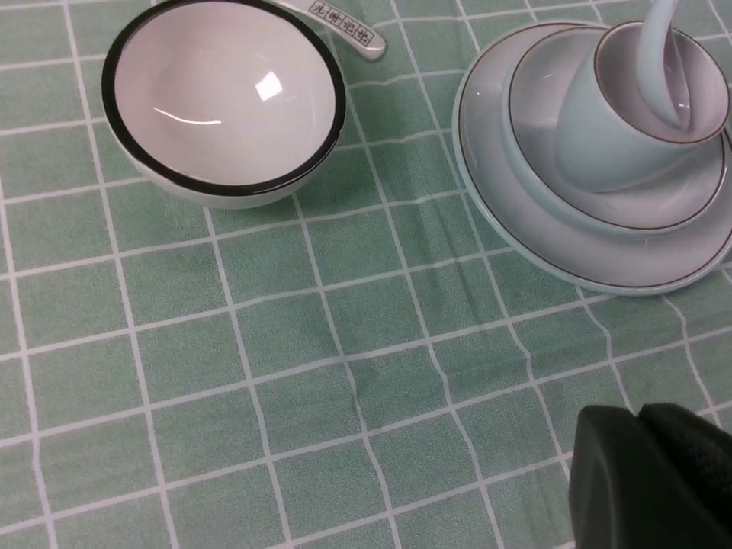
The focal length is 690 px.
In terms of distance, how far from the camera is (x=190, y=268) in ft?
1.14

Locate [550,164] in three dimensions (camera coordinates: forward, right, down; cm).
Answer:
(39.5, 10.5, -6.3)

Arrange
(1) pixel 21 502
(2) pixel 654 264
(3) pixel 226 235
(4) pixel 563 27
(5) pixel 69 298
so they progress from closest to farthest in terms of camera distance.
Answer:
(1) pixel 21 502, (5) pixel 69 298, (3) pixel 226 235, (2) pixel 654 264, (4) pixel 563 27

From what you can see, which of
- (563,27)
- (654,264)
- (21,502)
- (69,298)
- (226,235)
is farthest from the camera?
(563,27)

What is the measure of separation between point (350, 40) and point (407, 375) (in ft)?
0.66

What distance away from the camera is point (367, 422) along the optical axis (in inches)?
13.29

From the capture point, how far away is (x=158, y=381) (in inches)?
12.78

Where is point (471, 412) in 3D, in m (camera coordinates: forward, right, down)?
(0.351, 0.054, 0.070)

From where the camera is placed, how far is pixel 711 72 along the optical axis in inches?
13.75

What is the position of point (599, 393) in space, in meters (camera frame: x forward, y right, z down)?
(0.370, 0.125, 0.064)

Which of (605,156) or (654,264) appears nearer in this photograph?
(605,156)

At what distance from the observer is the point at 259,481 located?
318mm

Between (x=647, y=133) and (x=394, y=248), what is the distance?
14.2 centimetres

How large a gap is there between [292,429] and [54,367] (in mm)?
113

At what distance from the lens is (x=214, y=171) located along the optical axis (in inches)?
13.01

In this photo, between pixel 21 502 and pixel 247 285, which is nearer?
pixel 21 502

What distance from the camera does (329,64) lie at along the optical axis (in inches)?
13.64

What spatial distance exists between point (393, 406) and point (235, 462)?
8.1 centimetres

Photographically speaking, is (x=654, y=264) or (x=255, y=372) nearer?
(x=255, y=372)

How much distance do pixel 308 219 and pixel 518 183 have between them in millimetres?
116

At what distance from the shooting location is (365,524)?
0.32m

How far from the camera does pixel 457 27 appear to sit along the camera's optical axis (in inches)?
17.35

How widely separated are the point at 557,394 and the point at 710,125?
154mm
